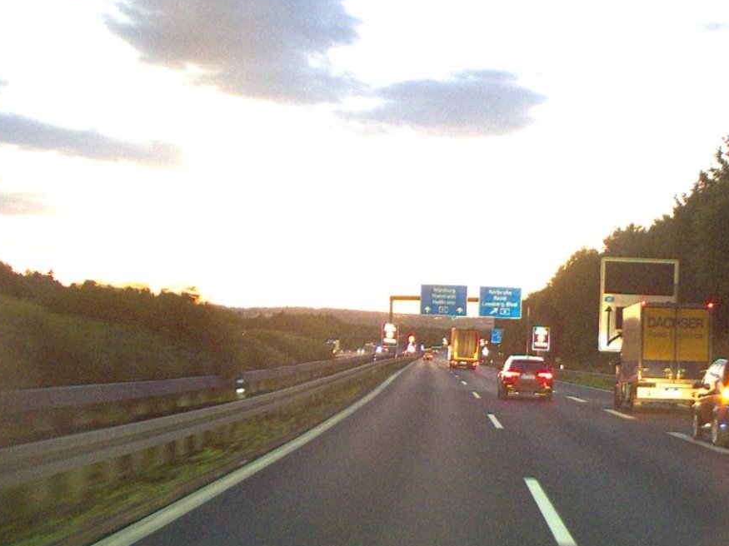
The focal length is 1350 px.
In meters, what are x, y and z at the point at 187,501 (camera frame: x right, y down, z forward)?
(-1.87, 2.31, 14.35)

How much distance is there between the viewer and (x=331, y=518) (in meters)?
12.8

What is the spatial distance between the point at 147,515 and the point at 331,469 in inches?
219

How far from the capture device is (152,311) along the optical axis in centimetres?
2065

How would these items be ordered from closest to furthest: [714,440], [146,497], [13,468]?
[13,468]
[146,497]
[714,440]

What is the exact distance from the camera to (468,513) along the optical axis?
43.6 feet

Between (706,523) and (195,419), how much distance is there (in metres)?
8.00

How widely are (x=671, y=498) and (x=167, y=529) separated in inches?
231

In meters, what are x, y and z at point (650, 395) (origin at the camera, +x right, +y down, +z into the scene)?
(7.86, 3.20, 36.43)

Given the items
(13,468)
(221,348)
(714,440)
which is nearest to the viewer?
(13,468)

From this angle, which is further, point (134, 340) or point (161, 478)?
point (134, 340)

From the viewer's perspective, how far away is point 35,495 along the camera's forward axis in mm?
13877

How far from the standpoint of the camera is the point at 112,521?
12512mm

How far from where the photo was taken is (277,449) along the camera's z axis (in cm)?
2251

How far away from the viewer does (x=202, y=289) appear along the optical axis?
22.3 metres

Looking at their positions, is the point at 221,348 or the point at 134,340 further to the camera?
the point at 221,348

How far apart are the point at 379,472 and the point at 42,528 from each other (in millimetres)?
6565

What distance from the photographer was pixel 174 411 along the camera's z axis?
19.9 meters

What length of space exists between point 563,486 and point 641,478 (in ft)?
5.76

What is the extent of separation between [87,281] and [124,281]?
142 centimetres

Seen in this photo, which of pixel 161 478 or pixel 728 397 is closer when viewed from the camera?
pixel 161 478

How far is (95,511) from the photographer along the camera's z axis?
44.0 feet

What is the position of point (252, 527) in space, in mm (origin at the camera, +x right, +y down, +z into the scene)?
(-1015, 2191, 12189)
